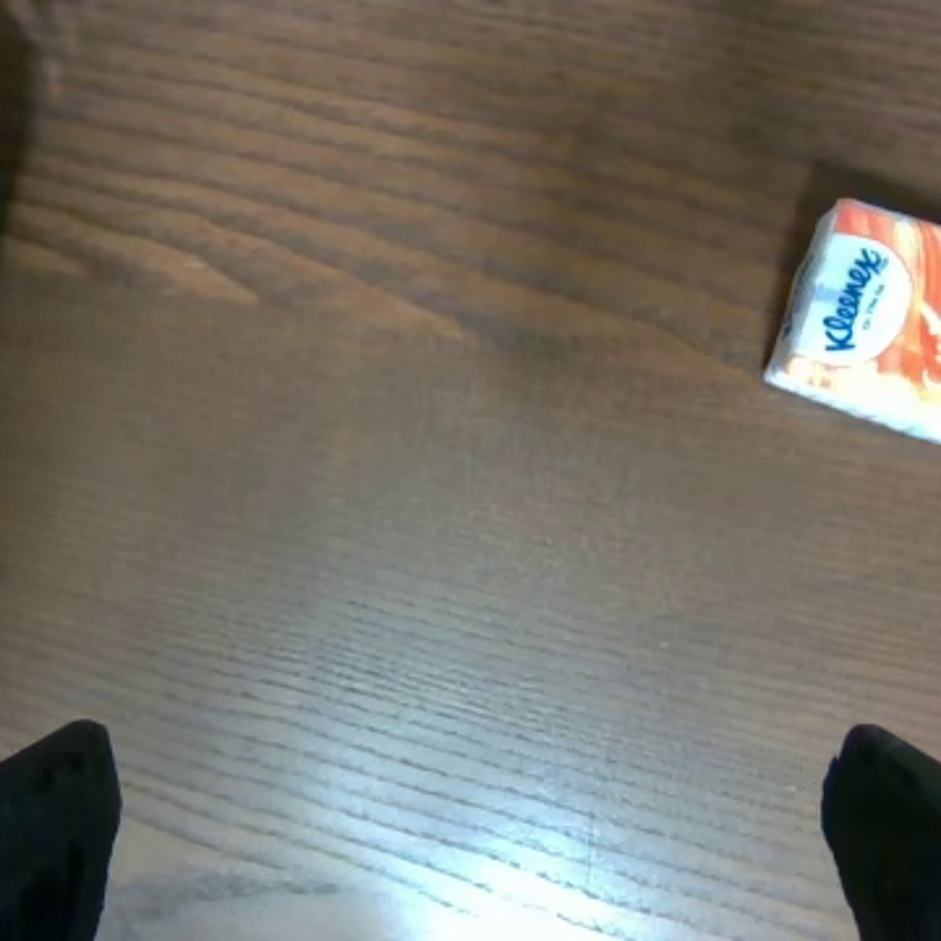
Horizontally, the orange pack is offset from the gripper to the right.
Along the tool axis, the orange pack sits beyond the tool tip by 15.3 centimeters.
